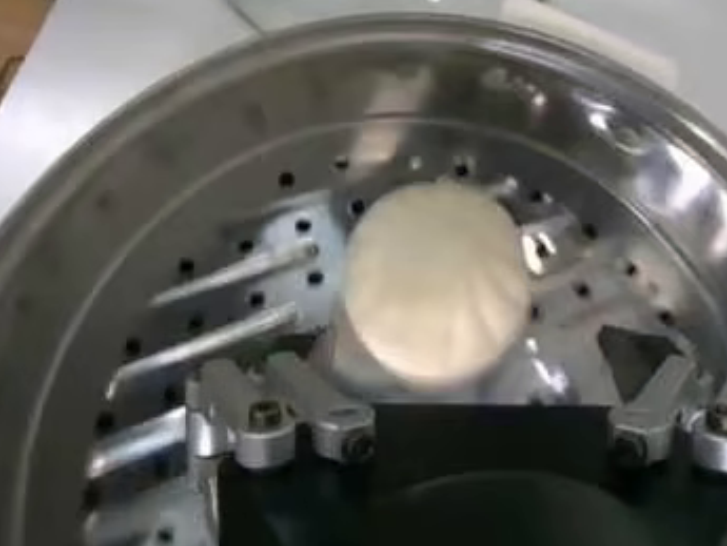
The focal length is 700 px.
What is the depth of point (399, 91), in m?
0.292
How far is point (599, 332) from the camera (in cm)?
28.0
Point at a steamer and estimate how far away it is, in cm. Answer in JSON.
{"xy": [41, 281], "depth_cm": 22.8}
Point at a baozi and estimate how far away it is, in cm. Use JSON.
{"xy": [430, 281], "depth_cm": 24.9}
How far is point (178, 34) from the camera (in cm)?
48.8
